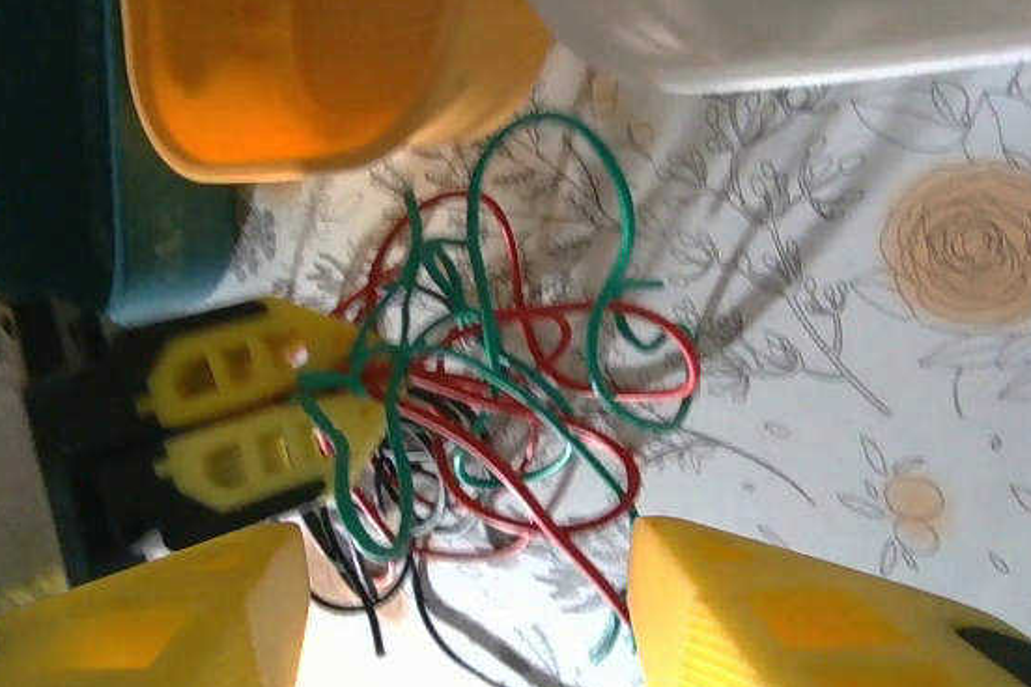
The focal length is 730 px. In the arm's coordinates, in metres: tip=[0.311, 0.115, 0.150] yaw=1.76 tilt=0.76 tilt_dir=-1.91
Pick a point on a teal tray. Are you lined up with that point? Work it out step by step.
Teal tray: pixel (86, 223)
Where the gripper would land if lowered straight down: (782, 369)
Error right in the picture ≈ -0.381 m
Error up in the picture ≈ 0.043 m
Picture right, in the arm's axes = (cos(yaw), sin(yaw)) = (cos(1.76), sin(1.76)) = (-0.188, 0.982)
Picture up, in the arm's axes = (-sin(yaw), cos(yaw)) = (-0.982, -0.188)
Move = error right * picture right + error up * picture up = -0.381 * (-0.188, 0.982) + 0.043 * (-0.982, -0.188) = (0.029, -0.382) m
Target = tip + move = (0.311, 0.115) + (0.029, -0.382) = (0.340, -0.267) m
Length of the move = sqrt(0.029^2 + (-0.382)^2) = 0.383 m
Lined up (within 0.02 m)? 0.383 >= 0.02, so no
